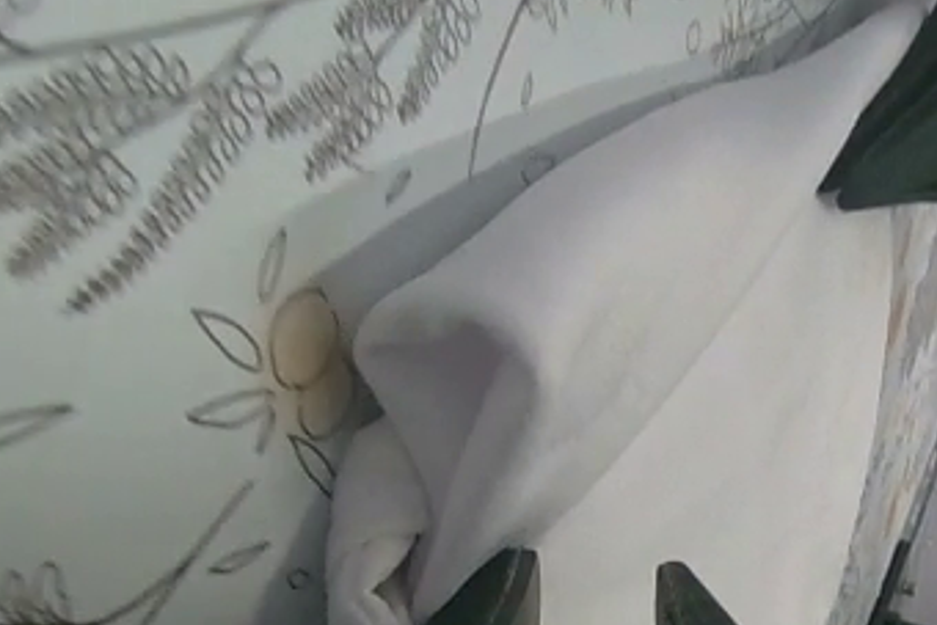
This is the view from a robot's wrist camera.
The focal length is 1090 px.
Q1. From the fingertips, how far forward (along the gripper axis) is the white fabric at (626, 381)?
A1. 21 mm more.

